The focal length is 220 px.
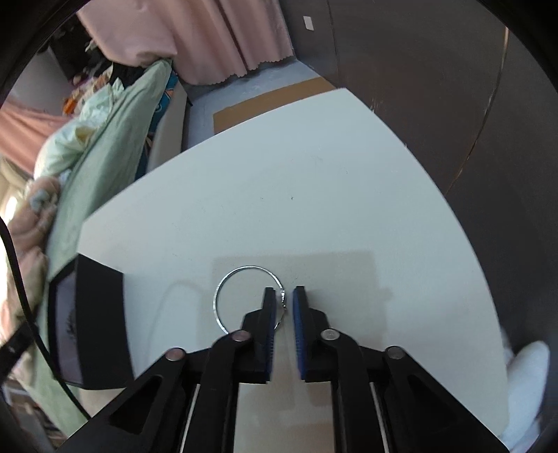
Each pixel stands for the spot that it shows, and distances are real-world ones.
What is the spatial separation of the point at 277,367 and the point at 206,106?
4.823 feet

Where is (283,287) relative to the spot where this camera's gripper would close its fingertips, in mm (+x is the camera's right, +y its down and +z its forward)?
(0, -7, 1)

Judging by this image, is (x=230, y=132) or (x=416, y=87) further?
(x=416, y=87)

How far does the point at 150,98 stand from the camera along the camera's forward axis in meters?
0.606

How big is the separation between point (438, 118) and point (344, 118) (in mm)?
450

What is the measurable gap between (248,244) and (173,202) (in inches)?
3.89

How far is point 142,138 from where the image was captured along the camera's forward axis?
518mm

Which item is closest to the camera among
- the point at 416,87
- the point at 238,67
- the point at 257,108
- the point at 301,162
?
the point at 301,162

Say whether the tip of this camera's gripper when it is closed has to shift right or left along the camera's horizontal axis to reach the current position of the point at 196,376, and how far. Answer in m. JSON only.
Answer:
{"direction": "left", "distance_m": 0.032}

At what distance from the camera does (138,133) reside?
50.3 cm

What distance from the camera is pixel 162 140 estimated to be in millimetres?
649

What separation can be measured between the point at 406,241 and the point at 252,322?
101 mm

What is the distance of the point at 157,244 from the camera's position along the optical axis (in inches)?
6.82

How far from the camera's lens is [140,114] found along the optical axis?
1.716ft

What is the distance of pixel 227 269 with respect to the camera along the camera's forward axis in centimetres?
14.5

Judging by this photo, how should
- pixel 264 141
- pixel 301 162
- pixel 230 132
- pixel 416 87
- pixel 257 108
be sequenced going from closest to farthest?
pixel 301 162, pixel 264 141, pixel 230 132, pixel 416 87, pixel 257 108

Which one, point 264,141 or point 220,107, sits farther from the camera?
point 220,107

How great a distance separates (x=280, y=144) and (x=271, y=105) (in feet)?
3.175

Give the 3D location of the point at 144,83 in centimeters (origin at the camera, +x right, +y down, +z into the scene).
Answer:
(-59.3, -67.2, 59.3)

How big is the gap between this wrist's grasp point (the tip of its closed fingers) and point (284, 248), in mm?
32

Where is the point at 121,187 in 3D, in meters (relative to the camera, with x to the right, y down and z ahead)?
(-0.377, -0.123, 0.390)

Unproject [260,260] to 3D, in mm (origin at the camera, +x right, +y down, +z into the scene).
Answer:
(-14, 13, 141)

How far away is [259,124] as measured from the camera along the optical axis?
0.198m

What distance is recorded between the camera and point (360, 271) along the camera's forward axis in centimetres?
12.1

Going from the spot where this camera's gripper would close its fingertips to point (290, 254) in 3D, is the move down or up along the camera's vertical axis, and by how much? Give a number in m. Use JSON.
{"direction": "up", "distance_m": 0.027}

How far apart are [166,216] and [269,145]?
0.385 ft

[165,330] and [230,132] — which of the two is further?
[230,132]
